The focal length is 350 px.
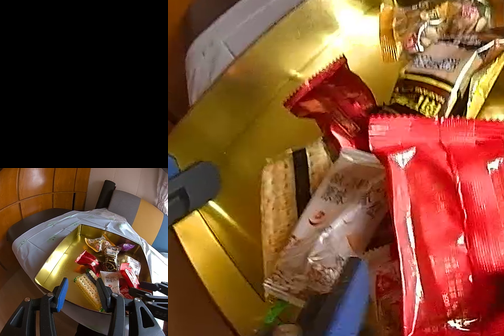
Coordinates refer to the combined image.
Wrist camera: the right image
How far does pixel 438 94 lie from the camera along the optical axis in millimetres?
173

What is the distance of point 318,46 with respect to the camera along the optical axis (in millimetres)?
297

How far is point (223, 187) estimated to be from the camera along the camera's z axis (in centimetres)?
26.4

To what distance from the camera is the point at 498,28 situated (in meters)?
0.182

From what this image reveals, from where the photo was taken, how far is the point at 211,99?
0.842 ft

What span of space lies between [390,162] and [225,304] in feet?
0.333

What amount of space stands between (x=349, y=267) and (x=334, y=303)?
0.018m

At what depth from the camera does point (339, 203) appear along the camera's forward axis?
0.160 meters

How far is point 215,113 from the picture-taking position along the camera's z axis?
0.264 meters

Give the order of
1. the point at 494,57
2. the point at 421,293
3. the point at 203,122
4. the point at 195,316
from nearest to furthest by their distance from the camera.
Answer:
the point at 421,293 → the point at 494,57 → the point at 203,122 → the point at 195,316

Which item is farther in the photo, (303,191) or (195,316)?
(195,316)

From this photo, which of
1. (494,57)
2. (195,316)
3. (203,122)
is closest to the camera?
(494,57)

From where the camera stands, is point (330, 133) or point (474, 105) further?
point (330, 133)

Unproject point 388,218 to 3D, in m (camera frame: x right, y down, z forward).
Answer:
(0.022, 0.022, 0.149)

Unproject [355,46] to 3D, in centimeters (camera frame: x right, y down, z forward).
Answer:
(1.3, -10.3, 28.5)

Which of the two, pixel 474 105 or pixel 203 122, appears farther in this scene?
pixel 203 122

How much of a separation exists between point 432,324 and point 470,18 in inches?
7.60

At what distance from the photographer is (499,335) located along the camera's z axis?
105 millimetres

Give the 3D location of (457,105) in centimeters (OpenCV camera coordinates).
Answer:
(6.2, -3.3, 17.2)

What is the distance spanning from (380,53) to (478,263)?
19.7 centimetres

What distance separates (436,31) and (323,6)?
11.0cm

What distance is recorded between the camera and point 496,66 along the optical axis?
0.181 meters

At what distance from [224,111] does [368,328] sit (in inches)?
7.65
